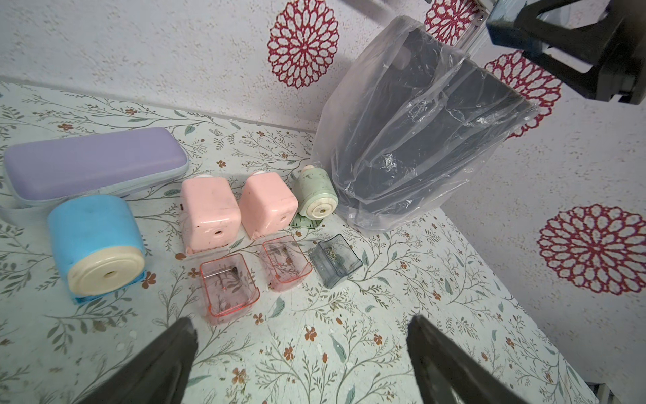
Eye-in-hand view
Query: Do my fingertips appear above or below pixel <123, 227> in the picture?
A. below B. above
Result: A. below
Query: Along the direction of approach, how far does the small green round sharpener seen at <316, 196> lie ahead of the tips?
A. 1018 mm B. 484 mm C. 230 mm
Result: C. 230 mm
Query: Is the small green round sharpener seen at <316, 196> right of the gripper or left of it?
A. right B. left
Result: A. right
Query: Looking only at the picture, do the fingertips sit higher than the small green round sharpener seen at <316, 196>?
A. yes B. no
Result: B. no
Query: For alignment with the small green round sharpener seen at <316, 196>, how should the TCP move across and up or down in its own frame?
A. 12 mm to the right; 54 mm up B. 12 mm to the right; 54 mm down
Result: B. 12 mm to the right; 54 mm down
